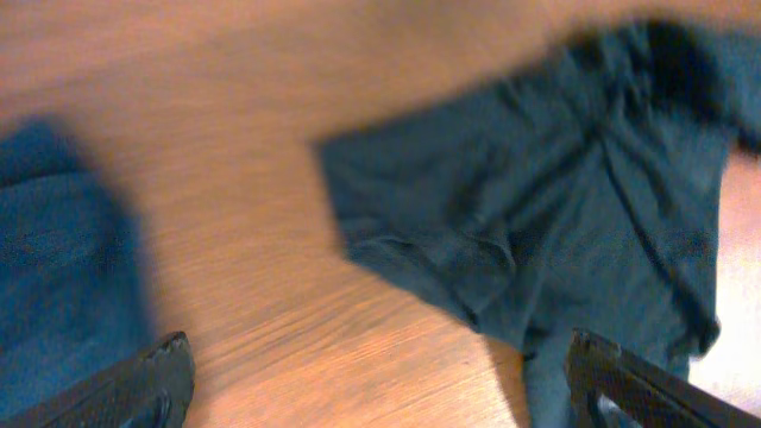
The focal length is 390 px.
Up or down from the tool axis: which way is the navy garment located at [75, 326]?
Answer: For pointing at the navy garment located at [75, 326], the required vertical shift in the end effector's frame is down.
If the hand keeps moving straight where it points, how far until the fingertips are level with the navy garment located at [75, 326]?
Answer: In the pointing direction, the distance still to close between the jaws and the navy garment located at [75, 326] is 110 mm.
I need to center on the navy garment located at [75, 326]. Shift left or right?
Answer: Relative to the gripper, the navy garment located at [75, 326] is on the left.
